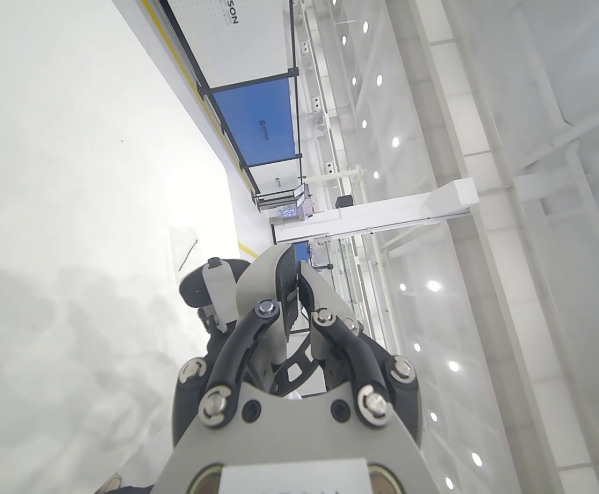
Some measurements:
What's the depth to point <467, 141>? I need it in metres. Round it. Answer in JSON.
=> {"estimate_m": 2.33}
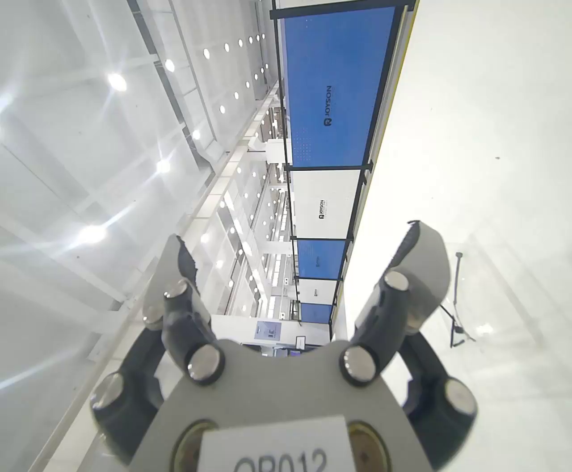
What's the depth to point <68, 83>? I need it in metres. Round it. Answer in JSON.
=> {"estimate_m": 2.06}
